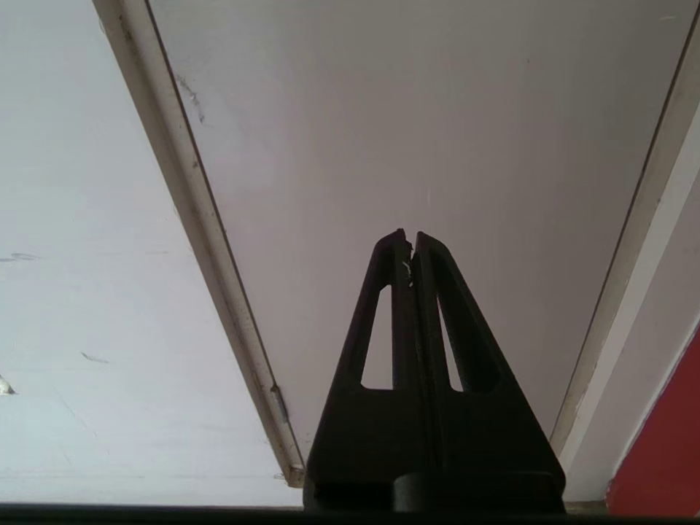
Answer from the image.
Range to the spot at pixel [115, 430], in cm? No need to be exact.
90 cm.
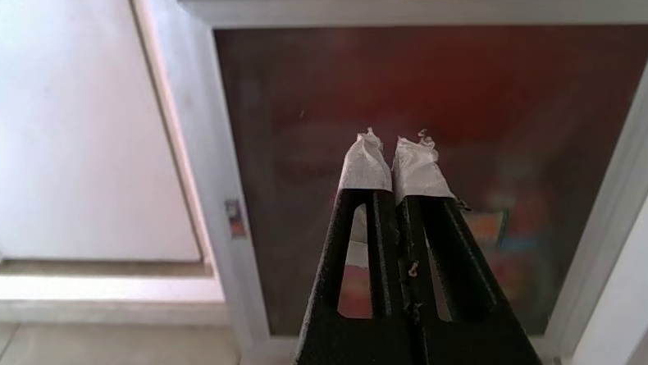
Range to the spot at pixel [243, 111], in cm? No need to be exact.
74 cm.
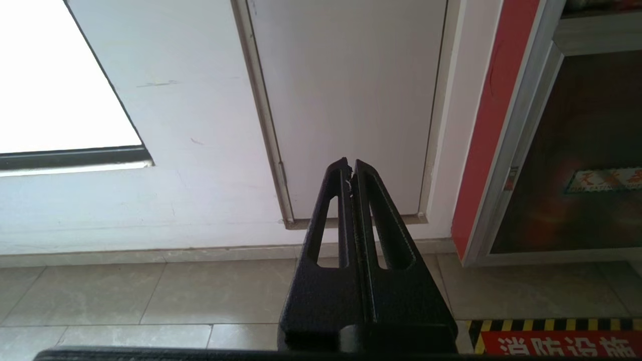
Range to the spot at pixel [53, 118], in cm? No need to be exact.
113 cm.
